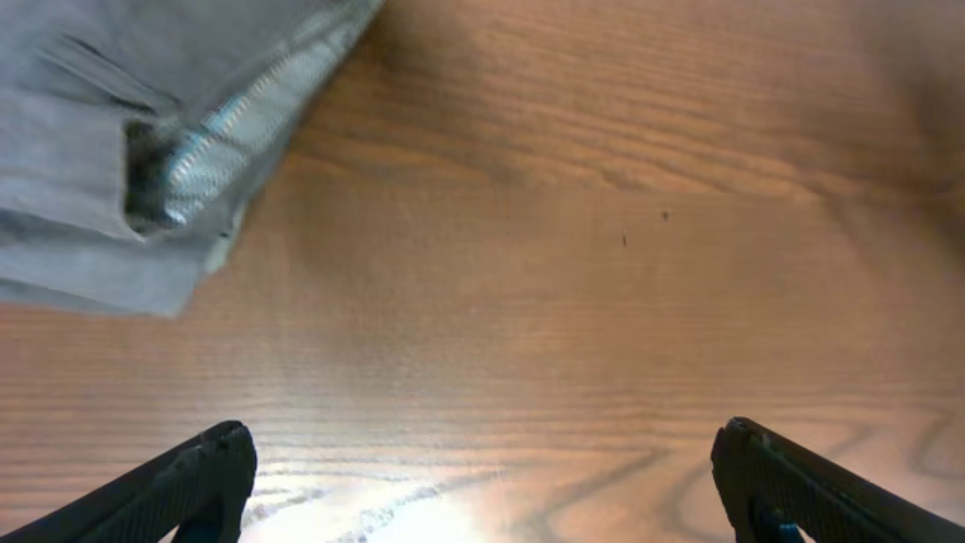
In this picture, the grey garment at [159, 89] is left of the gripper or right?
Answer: Left
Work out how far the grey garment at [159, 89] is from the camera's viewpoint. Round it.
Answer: 18 centimetres
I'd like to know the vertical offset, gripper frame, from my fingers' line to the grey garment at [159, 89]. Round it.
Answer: 5 centimetres up
